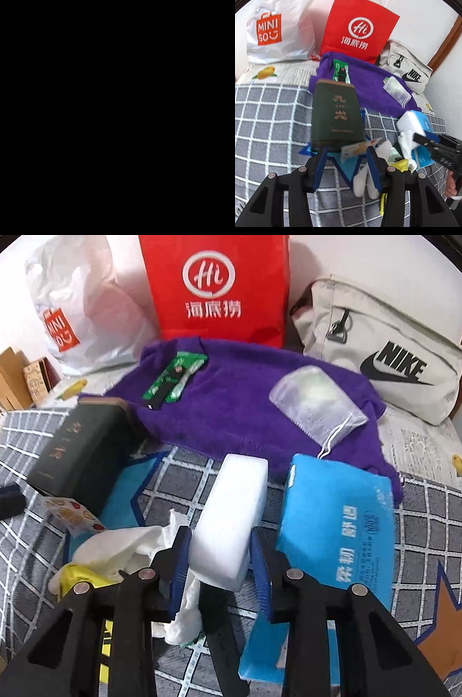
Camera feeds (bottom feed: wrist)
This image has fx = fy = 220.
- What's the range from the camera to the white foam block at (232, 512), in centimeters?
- 12.0 centimeters
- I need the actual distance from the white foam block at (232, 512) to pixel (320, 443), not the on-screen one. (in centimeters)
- 15.5 centimeters
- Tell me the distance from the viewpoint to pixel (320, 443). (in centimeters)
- 22.8 centimeters
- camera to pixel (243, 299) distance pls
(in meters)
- 0.269 meters
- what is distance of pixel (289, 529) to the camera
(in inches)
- 5.0 inches
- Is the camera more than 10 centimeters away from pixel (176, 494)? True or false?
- true
